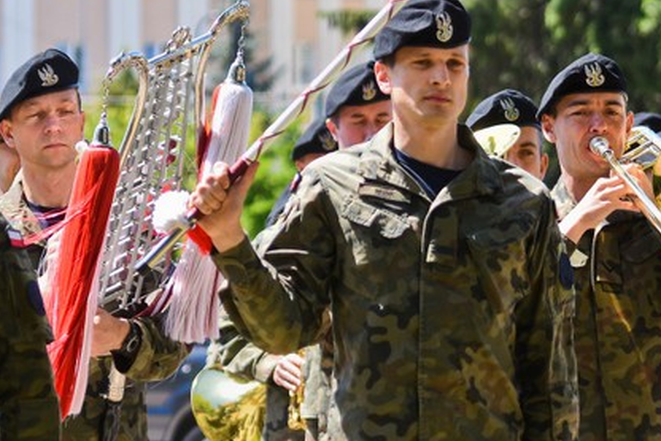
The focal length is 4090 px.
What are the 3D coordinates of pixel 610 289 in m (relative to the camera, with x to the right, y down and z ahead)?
(0.95, 0.24, 13.93)

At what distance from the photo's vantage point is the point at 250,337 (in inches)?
446

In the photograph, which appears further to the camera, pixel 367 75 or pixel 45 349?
pixel 367 75

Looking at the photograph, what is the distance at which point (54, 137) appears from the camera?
1419cm

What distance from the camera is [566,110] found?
1448 centimetres

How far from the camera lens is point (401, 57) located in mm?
11599

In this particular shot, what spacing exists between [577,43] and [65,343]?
43535 mm

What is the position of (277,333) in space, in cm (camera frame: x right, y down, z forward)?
(-15, 31, 1117)

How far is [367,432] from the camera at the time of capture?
11252 millimetres

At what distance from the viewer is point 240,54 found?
1325 centimetres

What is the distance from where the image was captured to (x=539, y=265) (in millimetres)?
11482

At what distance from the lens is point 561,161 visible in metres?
14.6

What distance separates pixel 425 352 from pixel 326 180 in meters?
0.72

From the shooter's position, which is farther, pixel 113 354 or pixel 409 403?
pixel 113 354

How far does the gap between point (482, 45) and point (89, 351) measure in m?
44.0

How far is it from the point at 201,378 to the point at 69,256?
4.17m

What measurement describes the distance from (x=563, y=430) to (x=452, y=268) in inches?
23.5

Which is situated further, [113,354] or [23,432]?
[113,354]

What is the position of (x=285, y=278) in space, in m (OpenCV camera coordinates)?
(-0.13, 0.16, 11.36)

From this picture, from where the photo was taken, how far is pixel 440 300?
1124cm

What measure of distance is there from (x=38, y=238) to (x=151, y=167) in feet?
1.55
